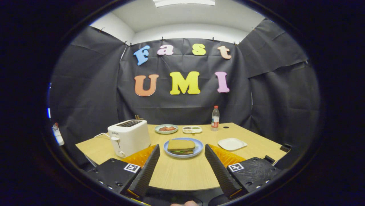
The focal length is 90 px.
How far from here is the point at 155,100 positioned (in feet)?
3.42

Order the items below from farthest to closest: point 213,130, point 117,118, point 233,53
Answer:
point 233,53, point 117,118, point 213,130

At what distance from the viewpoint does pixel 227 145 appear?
40.8 cm

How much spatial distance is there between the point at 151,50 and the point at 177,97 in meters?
0.88

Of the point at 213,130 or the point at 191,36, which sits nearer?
the point at 213,130

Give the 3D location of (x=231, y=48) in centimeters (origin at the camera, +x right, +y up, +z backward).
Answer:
(71.5, 99.2, -102.2)

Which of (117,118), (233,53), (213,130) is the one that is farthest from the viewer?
(233,53)

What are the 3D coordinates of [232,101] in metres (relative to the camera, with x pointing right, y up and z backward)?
(0.602, 0.040, -1.071)

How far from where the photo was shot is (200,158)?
12.78 inches

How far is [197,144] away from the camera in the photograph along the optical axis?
444 millimetres

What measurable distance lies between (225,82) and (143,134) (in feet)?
3.55

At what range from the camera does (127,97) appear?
974mm

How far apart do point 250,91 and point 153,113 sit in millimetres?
1298

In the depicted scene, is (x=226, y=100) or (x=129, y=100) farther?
(x=226, y=100)

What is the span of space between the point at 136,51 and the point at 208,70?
110.0 centimetres

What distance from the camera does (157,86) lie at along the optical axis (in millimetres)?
1055

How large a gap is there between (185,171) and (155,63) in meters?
1.27

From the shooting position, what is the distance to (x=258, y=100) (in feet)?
2.85

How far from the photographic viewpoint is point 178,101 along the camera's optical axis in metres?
1.06

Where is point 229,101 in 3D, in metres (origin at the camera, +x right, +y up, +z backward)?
(0.560, 0.040, -1.081)

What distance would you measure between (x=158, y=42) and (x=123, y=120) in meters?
1.36
